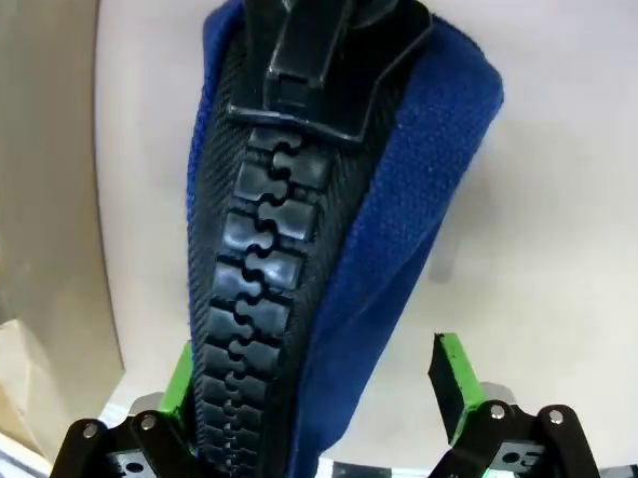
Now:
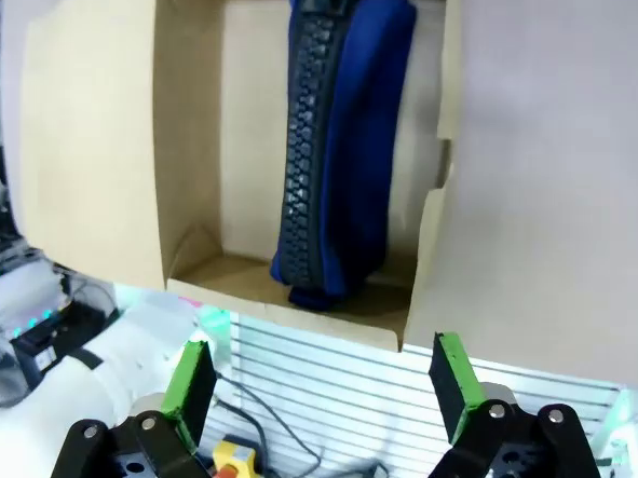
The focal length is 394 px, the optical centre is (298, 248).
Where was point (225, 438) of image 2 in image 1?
hidden
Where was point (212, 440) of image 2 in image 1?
hidden
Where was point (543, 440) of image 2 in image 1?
on the gripper
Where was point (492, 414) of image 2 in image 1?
on the gripper
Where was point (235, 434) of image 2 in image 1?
hidden
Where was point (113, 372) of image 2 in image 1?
out of view
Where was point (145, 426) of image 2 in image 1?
on the gripper
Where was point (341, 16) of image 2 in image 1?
moved
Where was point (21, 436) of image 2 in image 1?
out of view
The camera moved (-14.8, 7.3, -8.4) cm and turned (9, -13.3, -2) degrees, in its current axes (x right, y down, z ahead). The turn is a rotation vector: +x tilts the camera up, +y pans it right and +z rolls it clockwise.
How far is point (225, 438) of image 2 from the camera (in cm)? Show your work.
In image 1: hidden, so can't triangulate
Depth by eye ≈ 68.7 cm
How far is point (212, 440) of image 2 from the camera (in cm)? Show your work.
In image 1: hidden, so can't triangulate
Depth by eye ≈ 70.3 cm
